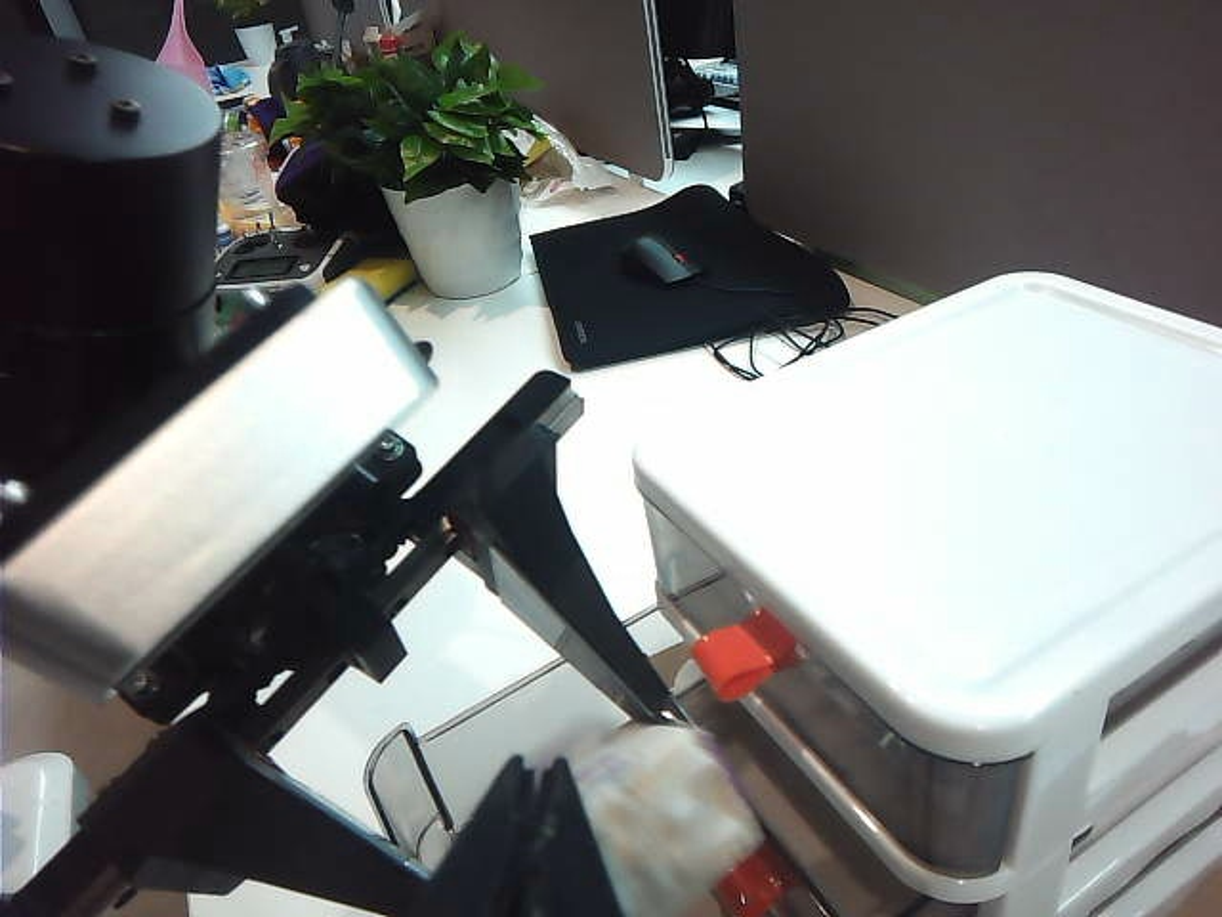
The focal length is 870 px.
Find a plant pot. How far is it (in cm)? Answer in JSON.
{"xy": [461, 230], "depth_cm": 94.1}
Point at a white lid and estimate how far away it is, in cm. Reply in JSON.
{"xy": [969, 501], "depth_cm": 20.6}
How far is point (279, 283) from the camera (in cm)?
100.1
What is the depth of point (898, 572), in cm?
19.0
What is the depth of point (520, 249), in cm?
102.6
